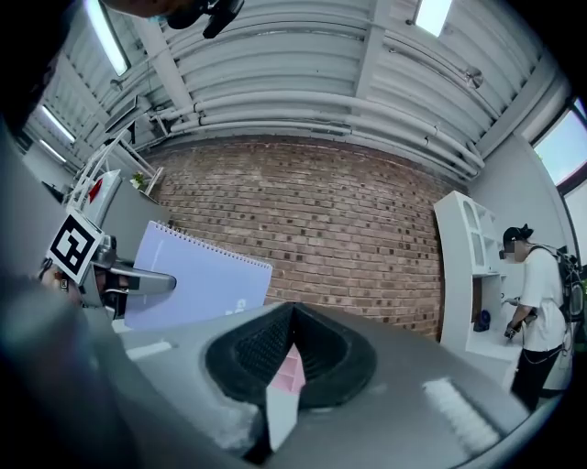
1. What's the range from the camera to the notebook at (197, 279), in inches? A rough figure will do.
I'd say 8 in.
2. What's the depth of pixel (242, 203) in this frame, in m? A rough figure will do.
It's roughly 0.99 m from the lens.
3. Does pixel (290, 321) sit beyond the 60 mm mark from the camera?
yes
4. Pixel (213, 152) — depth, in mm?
It's about 1196 mm away.
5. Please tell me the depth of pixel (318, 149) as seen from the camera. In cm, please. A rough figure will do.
It's about 118 cm away.
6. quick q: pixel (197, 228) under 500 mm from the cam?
no
